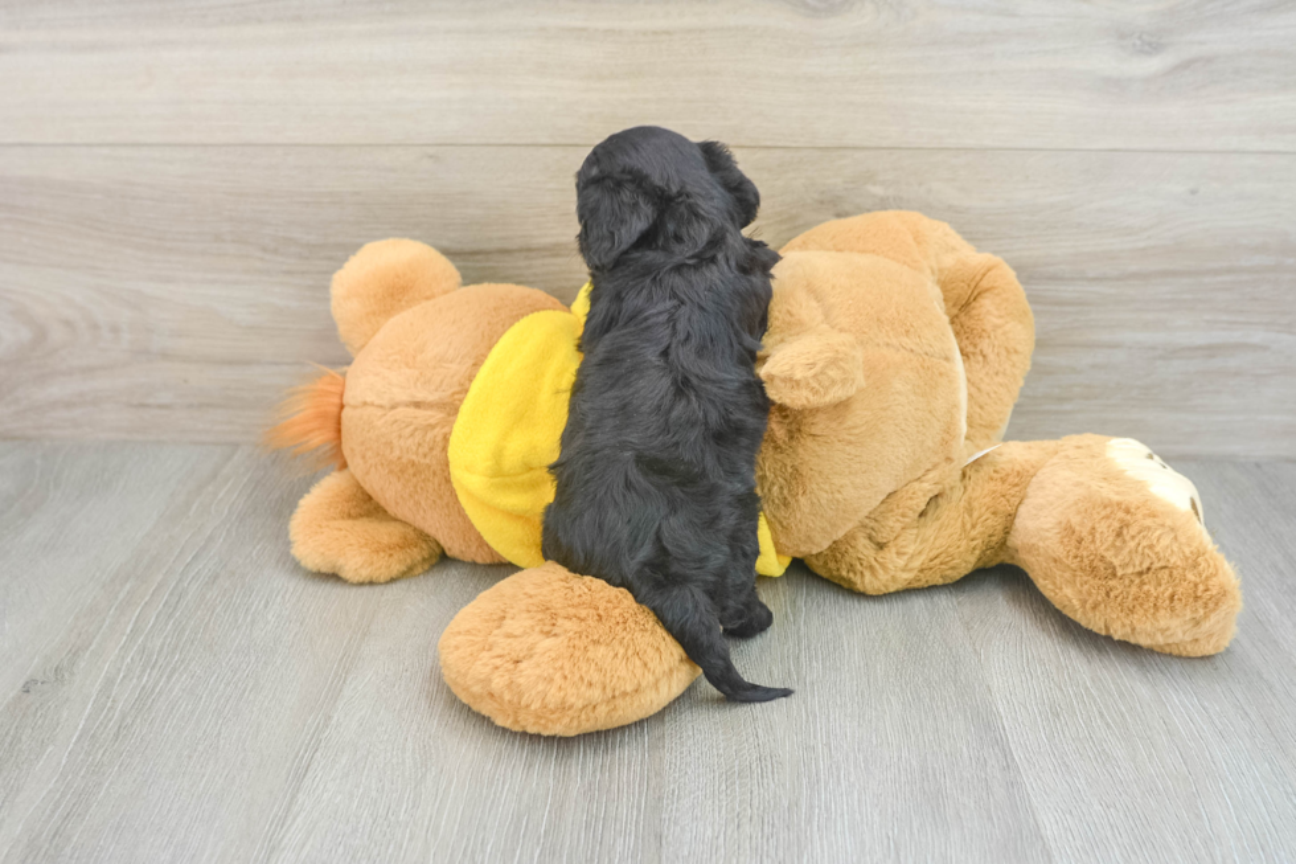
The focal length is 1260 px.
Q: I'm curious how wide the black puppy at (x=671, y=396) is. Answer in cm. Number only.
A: 9.4
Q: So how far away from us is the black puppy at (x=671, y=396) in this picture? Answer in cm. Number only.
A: 60.8
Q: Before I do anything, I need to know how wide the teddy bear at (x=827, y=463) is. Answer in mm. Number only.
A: 252
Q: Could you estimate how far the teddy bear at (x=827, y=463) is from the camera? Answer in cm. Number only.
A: 64.9
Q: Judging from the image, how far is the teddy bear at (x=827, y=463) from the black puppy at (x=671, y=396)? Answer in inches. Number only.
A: 3.8
